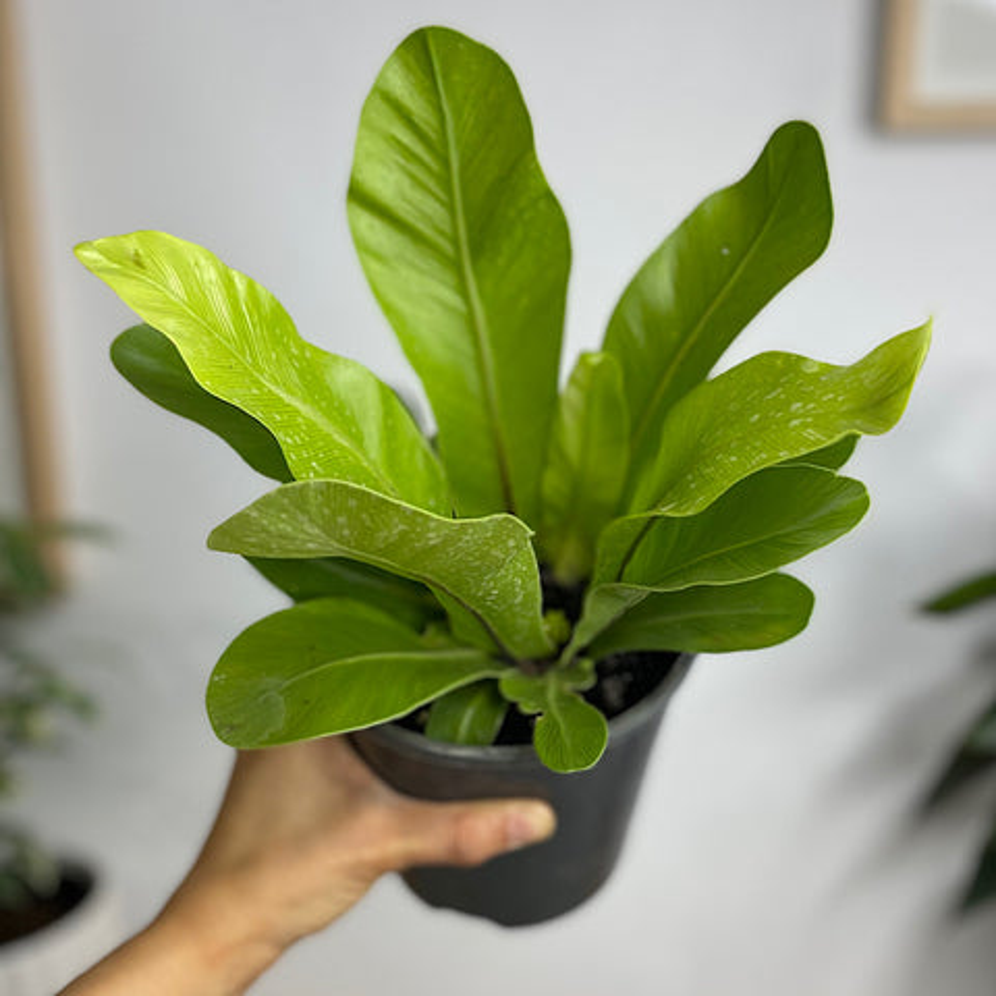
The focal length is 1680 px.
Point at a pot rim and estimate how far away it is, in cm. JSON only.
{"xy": [526, 748], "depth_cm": 62.8}
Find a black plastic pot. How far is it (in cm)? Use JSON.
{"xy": [526, 775], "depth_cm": 63.8}
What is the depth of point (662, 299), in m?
0.625
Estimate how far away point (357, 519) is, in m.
0.502
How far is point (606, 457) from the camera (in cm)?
64.0
